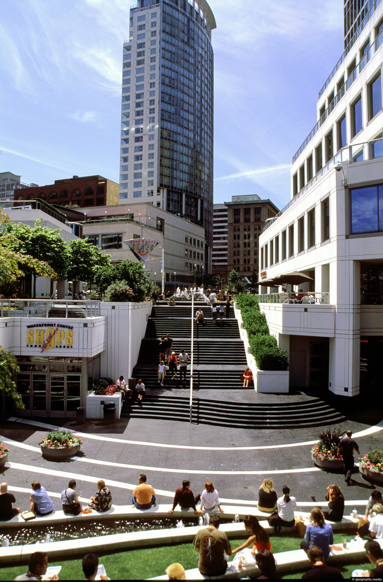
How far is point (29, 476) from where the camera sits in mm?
11242

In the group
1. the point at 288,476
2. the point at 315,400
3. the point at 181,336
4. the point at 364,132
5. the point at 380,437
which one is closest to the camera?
the point at 288,476

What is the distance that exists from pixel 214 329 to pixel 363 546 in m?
21.6

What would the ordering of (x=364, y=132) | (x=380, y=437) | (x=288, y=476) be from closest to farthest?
(x=288, y=476) < (x=380, y=437) < (x=364, y=132)

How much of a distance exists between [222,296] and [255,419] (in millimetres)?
23986

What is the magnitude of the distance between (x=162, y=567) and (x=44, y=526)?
11.1 feet

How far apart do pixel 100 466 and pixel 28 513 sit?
3501 millimetres

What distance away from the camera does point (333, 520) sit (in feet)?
28.2

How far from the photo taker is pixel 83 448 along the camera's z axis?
1361cm

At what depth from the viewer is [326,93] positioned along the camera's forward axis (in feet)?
109

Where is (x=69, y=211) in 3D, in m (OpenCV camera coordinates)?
(-21.81, -14.21, 65.12)

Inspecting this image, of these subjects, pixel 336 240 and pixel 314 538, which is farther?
pixel 336 240

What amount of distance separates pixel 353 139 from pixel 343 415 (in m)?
17.1

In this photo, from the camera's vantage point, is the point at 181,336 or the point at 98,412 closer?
the point at 98,412

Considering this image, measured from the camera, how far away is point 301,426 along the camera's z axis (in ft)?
53.3

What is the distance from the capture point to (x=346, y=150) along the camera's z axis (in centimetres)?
1862

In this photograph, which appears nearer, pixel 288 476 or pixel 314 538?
pixel 314 538

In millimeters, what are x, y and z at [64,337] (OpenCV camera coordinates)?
(-5905, 2157, 16953)

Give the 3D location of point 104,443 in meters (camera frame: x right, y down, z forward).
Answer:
(-3.36, 5.92, 14.12)

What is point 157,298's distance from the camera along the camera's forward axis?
128ft

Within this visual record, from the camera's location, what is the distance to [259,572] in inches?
259

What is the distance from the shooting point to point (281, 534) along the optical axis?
832 centimetres

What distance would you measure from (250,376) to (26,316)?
12.2m
